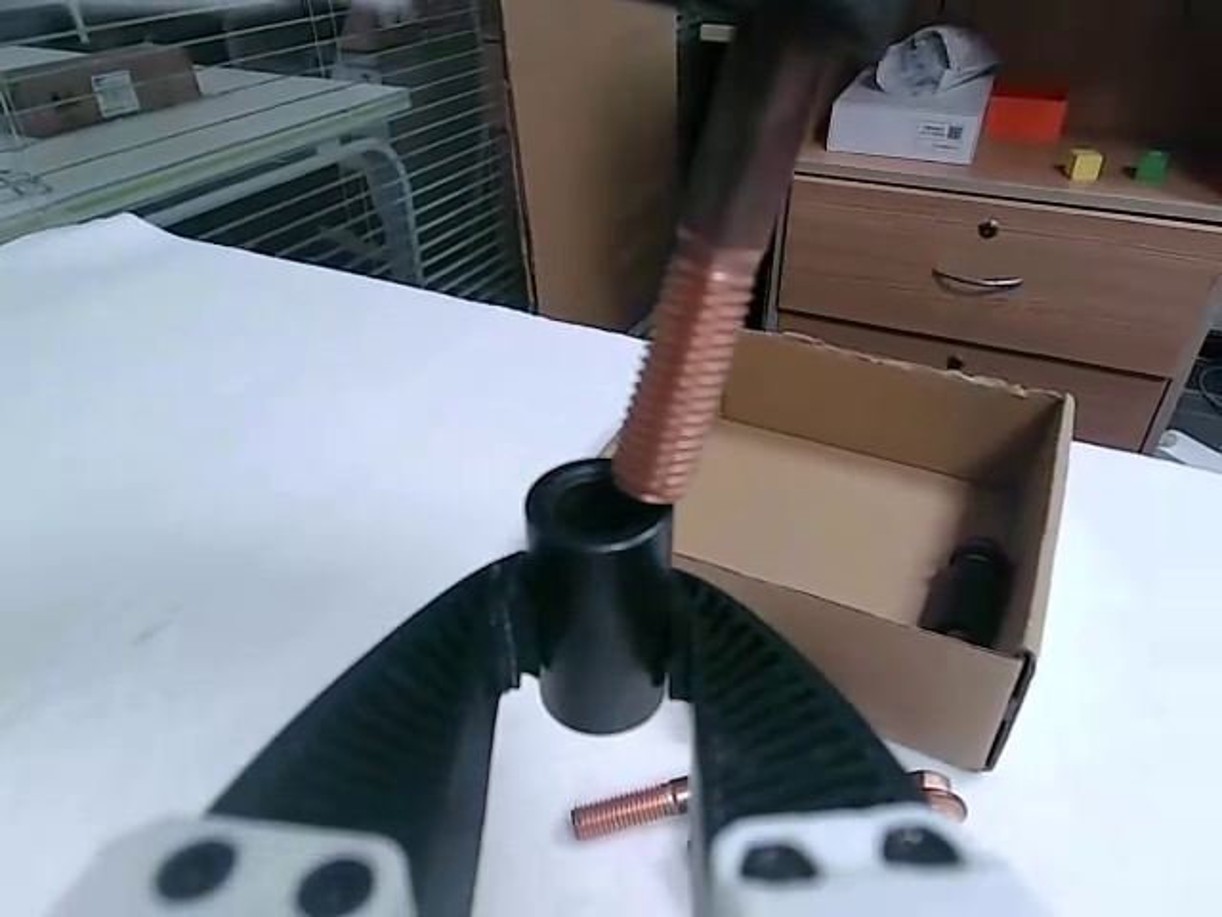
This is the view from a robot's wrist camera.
- What's the minimum gripper opening that fits around the black sleeve? Round it.
- roughly 2 centimetres
- What's the z-distance of the black sleeve from the camera? Round it.
- roughly 11 centimetres
- The desk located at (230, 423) is how far from the camera? Round it.
- roughly 42 centimetres
- How far away from the viewer does the cardboard box sit? Round it.
- roughly 26 centimetres
